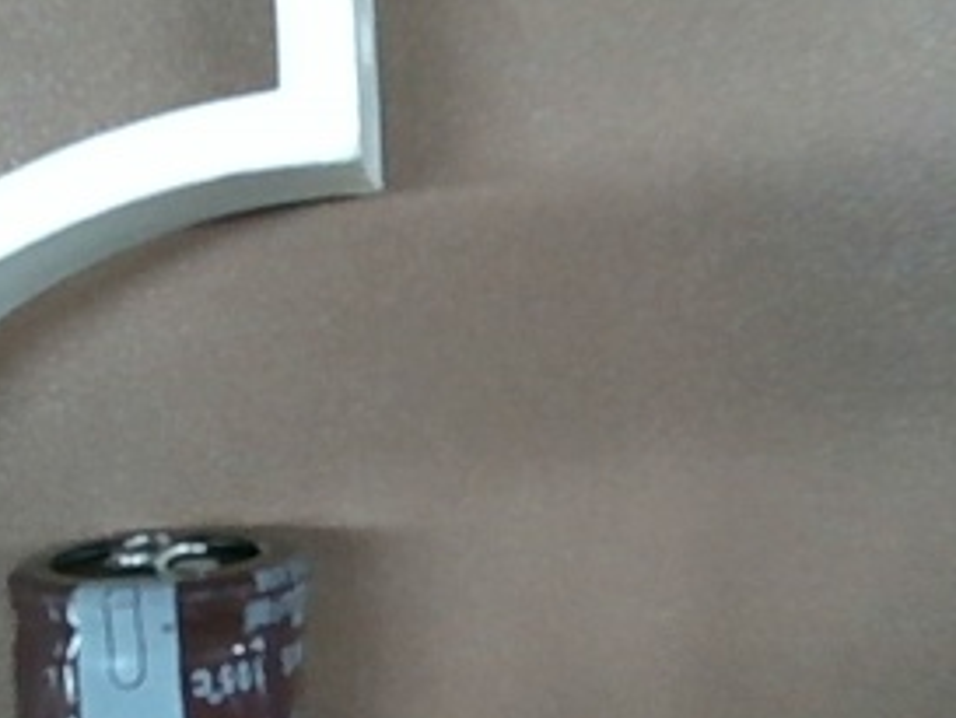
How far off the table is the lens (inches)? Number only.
5.9
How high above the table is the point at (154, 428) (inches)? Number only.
0.0
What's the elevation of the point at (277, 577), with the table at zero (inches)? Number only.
0.8
